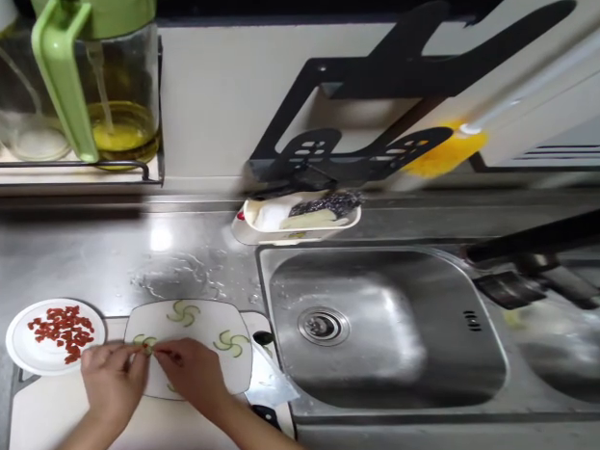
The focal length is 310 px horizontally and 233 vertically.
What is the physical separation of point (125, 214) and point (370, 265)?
0.555 metres

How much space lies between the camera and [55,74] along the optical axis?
0.438ft

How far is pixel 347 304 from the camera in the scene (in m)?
0.797

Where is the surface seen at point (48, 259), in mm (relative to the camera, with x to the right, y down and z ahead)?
(-396, 63, 401)

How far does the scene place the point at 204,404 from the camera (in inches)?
12.02

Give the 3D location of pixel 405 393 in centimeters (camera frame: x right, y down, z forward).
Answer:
(20.0, 44.0, 70.4)

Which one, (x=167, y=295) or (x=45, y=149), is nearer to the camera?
(x=45, y=149)

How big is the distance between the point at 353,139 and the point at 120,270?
1.312ft

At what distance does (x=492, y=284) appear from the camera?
0.498 m

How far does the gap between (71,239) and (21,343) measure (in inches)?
9.63

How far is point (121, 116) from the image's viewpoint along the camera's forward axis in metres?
0.244

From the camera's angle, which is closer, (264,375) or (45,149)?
(45,149)

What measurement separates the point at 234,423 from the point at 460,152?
0.476 meters

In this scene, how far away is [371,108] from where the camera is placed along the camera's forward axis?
43.3cm

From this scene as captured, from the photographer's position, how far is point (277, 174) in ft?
1.423

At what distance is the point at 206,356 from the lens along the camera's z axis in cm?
33.9

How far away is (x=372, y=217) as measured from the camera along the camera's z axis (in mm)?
673

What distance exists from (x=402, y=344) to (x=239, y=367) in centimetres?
46.5

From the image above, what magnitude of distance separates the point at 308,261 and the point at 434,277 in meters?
0.222

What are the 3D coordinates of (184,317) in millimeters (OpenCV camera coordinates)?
(-153, 179, 425)
